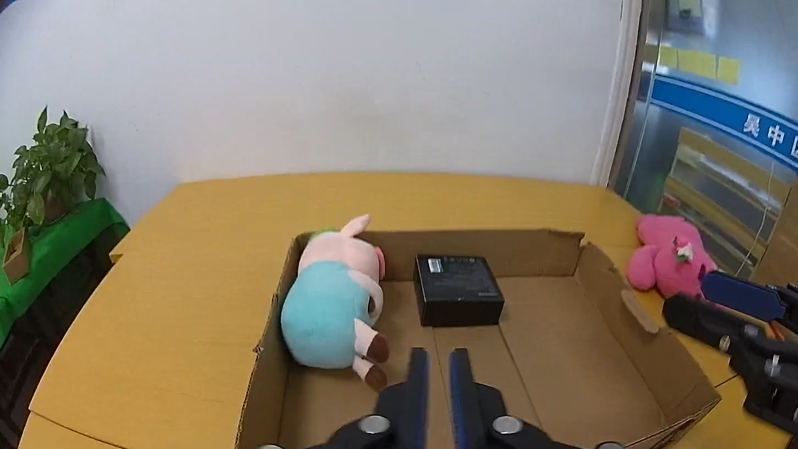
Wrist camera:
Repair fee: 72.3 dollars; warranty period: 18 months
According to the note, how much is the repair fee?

72.3 dollars

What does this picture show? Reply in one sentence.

An open cardboard box holding a plush toy and a black box sits on a yellow table, with a gripper in the foreground.

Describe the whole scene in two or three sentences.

A shallow cardboard box on a yellow wooden table holds a pink and light blue plush toy and a black box, while a bright pink plush lies on the table to the right. A leafy plant stands on a green cloth at the left, against a plain pale wall. A glass door with a blue strip and white Chinese characters is on the right, and dark robot parts show at the bottom and right edges.

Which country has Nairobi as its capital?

Kenya

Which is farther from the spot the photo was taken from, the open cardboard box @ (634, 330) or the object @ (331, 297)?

the open cardboard box

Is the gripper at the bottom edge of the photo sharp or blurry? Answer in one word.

Blurry

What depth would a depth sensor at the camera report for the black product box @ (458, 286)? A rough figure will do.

41 centimeters

